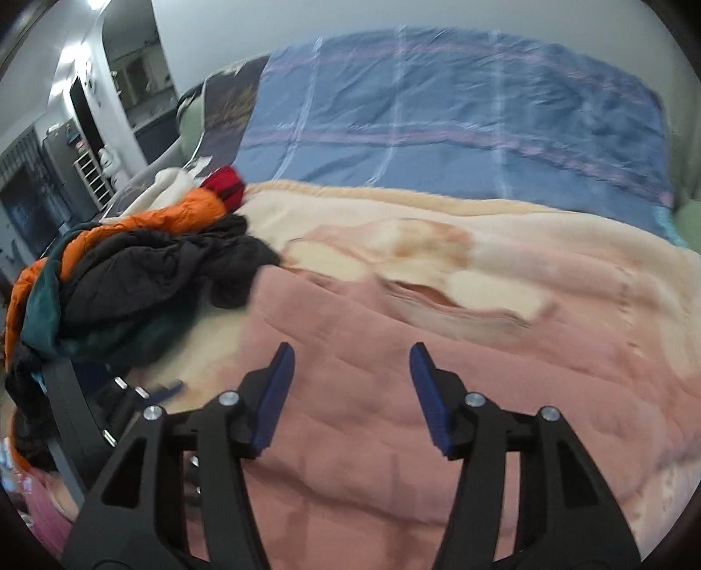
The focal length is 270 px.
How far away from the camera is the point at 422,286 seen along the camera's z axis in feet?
1.133

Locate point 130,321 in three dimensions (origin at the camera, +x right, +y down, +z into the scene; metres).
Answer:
(-0.268, 0.049, 0.246)

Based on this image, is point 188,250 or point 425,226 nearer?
point 188,250

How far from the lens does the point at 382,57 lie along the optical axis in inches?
26.61

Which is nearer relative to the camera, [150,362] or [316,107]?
[150,362]

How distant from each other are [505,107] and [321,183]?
613 millimetres

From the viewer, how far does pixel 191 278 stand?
0.300 meters

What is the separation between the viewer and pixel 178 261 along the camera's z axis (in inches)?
11.67

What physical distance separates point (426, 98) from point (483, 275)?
2.072 feet

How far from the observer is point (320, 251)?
1.530 feet

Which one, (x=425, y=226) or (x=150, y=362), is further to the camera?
(x=425, y=226)

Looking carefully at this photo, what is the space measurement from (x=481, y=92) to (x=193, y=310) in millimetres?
908

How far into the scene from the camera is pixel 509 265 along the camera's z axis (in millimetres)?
355

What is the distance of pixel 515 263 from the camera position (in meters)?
0.352

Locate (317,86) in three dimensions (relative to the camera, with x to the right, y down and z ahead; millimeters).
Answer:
(-118, -696, 779)

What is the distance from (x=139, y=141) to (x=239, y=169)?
2494mm

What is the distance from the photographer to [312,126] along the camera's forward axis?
80.4 cm

